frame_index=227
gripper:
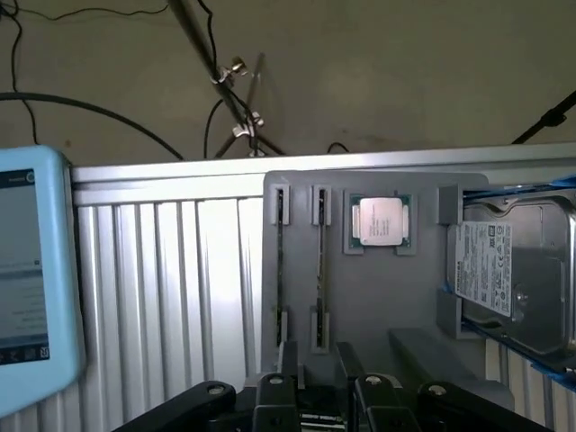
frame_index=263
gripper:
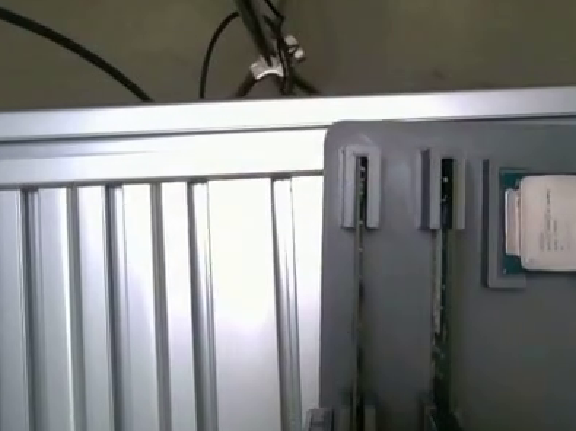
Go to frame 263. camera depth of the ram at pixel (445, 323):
24.7 centimetres
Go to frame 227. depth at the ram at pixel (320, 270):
32.0 centimetres
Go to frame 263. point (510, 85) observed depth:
109.6 centimetres
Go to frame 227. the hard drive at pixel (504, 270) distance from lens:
23.2 centimetres
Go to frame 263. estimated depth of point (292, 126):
27.4 centimetres
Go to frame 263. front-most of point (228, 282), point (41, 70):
point (228, 282)
